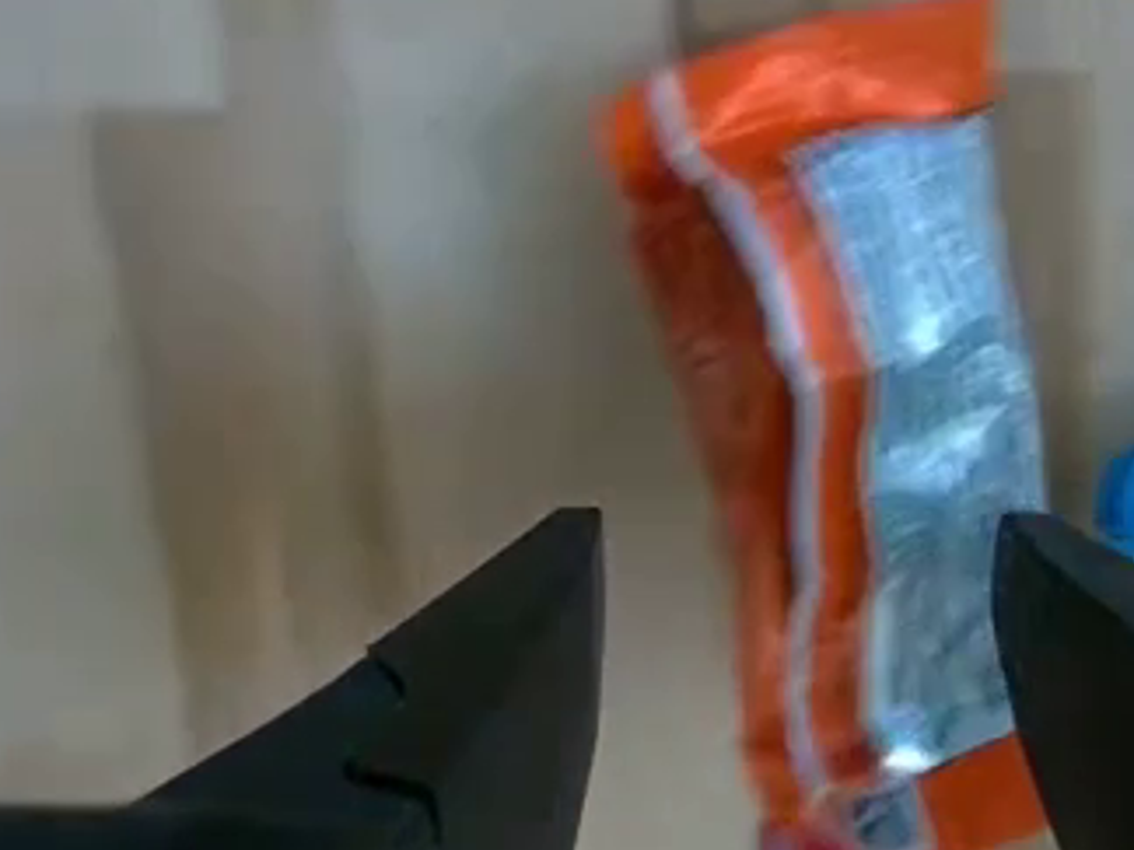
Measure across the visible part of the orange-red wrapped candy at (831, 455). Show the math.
Actual size ≈ 3.3 cm
Opposite edges: (709, 479), (1036, 416)
Apparent size = √((1036 - 709)² + (479 - 416)²) = 333 px
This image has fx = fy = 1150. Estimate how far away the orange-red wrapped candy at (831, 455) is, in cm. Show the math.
Distance = focal length × actual size / apparent size = 1150 × 3.3 / 333 = 11.4 cm
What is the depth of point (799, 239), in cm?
10.3
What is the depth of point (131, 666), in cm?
11.8
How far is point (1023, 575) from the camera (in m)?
0.098
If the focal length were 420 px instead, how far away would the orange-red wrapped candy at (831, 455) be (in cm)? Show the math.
Distance = focal length × actual size / apparent size = 420 × 3.3 / 333 = 4.2 cm
